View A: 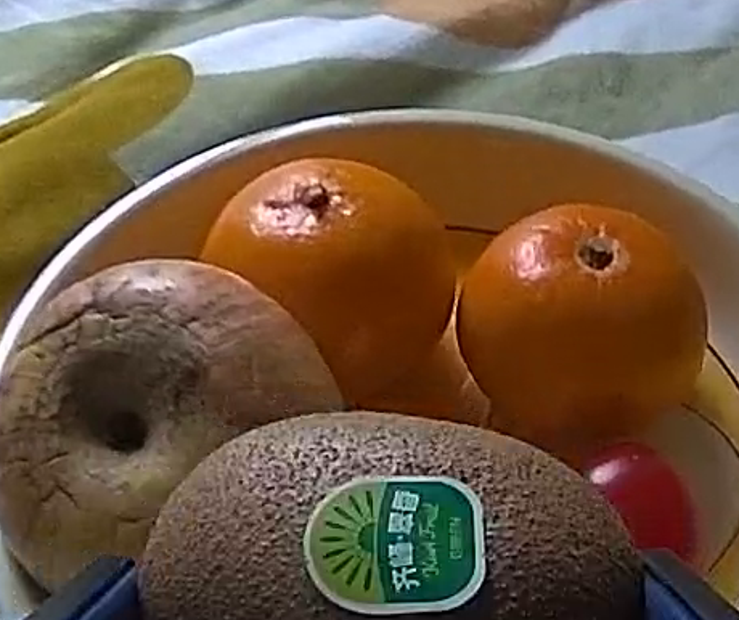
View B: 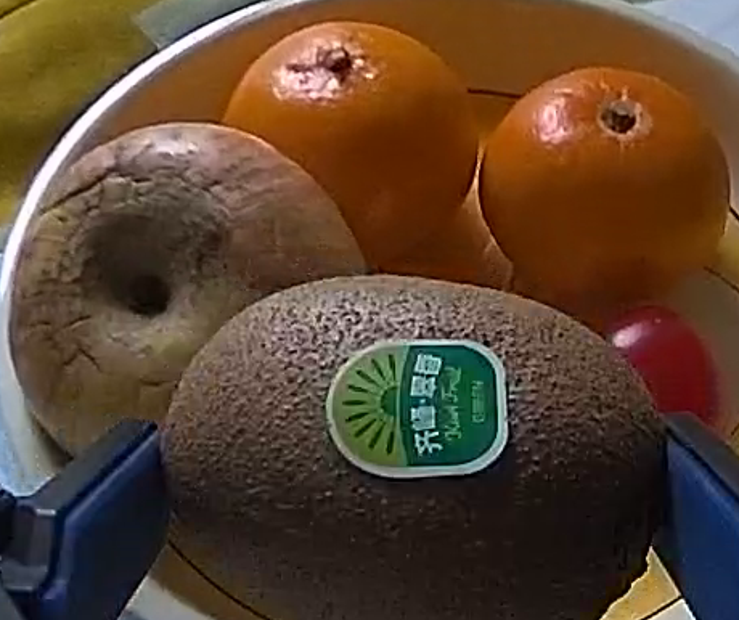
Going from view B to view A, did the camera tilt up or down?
Up
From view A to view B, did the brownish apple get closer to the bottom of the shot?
No
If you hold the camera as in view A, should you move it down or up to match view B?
Down
